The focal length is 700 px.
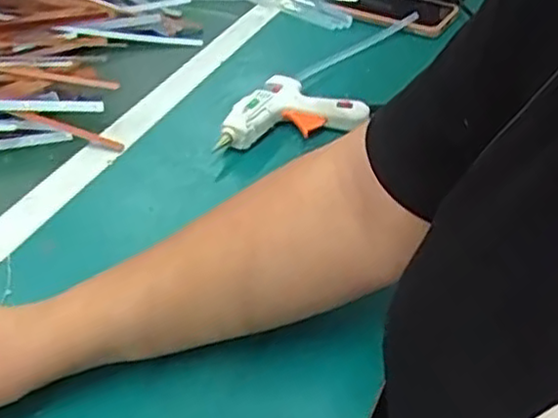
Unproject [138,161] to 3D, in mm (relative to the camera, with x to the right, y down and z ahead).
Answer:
(-127, -43, 629)

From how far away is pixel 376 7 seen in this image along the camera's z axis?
2.785ft

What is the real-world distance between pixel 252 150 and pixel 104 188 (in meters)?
0.14

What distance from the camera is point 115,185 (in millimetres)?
598

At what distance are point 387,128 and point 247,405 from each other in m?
0.19

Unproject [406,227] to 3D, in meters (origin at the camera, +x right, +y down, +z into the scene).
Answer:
(0.071, 0.010, 0.389)

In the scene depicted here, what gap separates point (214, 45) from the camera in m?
0.80

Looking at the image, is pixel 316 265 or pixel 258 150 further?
pixel 258 150

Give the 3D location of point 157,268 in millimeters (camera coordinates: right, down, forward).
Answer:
(-72, 35, 416)

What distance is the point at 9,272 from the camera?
0.53 metres

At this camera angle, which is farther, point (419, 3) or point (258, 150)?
point (419, 3)

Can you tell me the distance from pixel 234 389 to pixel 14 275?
0.20m

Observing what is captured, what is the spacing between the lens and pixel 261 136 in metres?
0.65

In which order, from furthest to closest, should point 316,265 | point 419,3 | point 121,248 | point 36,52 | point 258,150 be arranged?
point 419,3 → point 36,52 → point 258,150 → point 121,248 → point 316,265

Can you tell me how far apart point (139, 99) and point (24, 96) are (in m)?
0.11

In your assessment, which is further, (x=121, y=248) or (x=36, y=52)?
(x=36, y=52)

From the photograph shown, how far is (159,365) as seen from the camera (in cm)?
44.6

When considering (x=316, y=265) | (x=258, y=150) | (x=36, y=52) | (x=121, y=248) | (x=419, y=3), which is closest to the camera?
(x=316, y=265)

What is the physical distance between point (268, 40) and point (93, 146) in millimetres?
275

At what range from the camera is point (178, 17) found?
0.85 metres

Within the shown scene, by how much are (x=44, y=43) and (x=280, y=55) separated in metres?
0.25

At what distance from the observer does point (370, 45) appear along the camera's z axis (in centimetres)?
77.9

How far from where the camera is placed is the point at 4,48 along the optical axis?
70.2 centimetres
